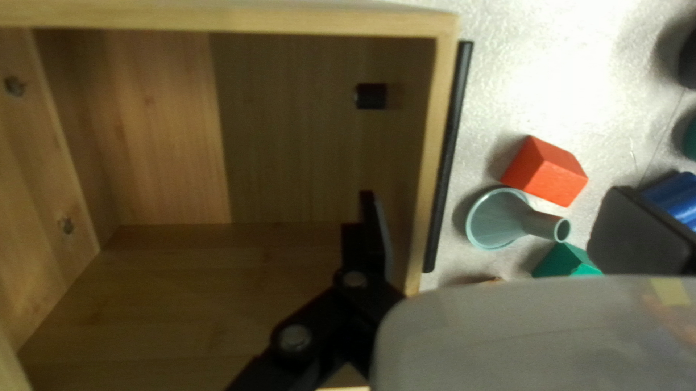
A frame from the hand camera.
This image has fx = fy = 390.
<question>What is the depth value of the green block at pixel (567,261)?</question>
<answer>~30.8 cm.</answer>
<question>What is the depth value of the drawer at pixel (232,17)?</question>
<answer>~9.7 cm.</answer>
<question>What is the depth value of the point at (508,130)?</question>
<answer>~27.7 cm.</answer>
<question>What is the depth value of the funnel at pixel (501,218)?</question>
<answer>~29.5 cm.</answer>
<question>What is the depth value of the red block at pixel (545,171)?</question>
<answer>~25.8 cm.</answer>
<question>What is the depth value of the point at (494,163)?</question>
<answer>~28.9 cm.</answer>
